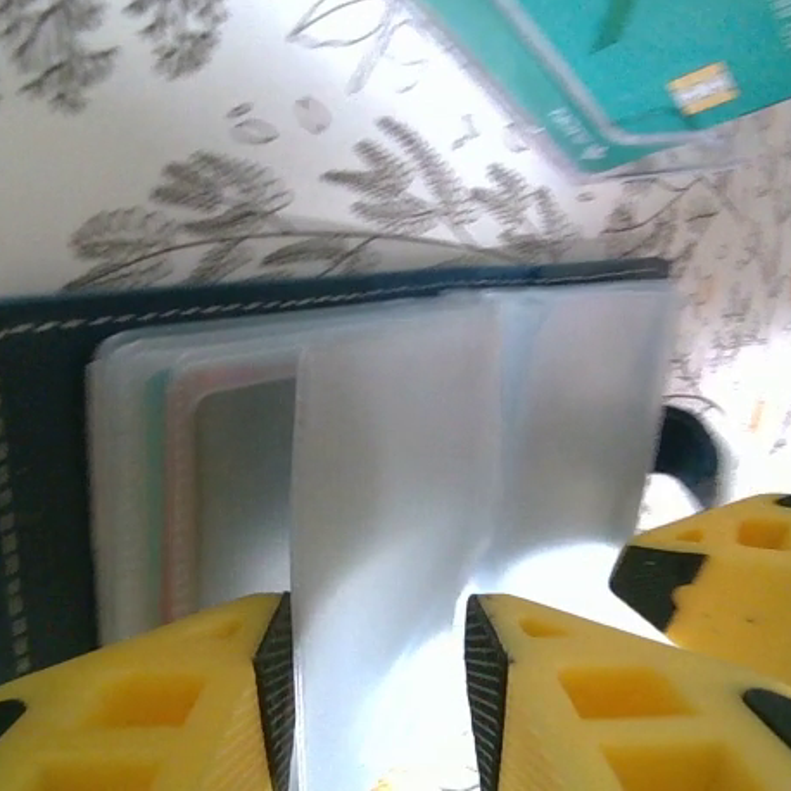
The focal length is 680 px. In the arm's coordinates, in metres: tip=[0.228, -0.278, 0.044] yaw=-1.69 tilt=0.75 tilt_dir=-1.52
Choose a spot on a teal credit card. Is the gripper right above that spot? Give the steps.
Teal credit card: at (658, 40)
Where the gripper would land: (288, 557)
Gap right in the image ≈ 0.061 m
Gap up in the image ≈ 0.078 m
Image right, in the arm's axes = (cos(yaw), sin(yaw)) = (cos(-1.69), sin(-1.69)) = (-0.119, -0.993)
Image up, in the arm's axes = (-sin(yaw), cos(yaw)) = (0.993, -0.119)
Move = gap right × image right + gap up × image up = 0.061 × (-0.119, -0.993) + 0.078 × (0.993, -0.119) = (0.070, -0.070) m
Target = tip + move = (0.228, -0.278) + (0.070, -0.070) = (0.298, -0.348) m
Distance to move = √(0.070² + (-0.070)²) = 0.099 m
Lined up (within 0.02 m)? 0.099 ≥ 0.02, so no
